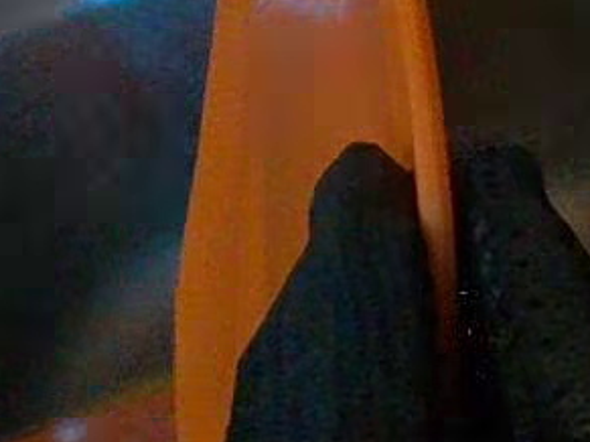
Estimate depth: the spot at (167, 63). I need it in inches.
15.0 inches from the camera.
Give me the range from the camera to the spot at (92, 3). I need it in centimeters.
36.5 centimeters from the camera.
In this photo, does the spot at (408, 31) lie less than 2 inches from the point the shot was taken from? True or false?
false
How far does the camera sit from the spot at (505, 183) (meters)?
The depth is 0.078 meters.
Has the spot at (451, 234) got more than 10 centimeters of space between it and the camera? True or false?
false
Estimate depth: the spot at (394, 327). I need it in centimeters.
That's 6.6 centimeters.
